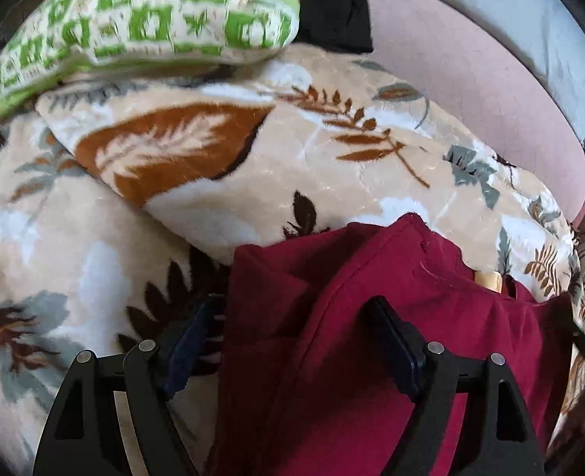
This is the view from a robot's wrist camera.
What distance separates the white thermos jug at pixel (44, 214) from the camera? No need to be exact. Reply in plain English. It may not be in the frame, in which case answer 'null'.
null
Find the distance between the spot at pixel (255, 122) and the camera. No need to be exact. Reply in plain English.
It's roughly 16 cm from the lens.
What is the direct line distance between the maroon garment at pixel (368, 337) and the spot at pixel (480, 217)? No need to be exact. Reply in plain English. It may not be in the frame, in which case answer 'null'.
Roughly 17 cm in a straight line.
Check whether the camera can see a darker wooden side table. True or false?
false
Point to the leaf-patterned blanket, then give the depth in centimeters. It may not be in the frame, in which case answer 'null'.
(254, 160), 15 cm
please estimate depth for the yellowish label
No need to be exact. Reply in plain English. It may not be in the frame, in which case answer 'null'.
Roughly 15 cm.
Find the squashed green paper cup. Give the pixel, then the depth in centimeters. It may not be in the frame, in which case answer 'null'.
null
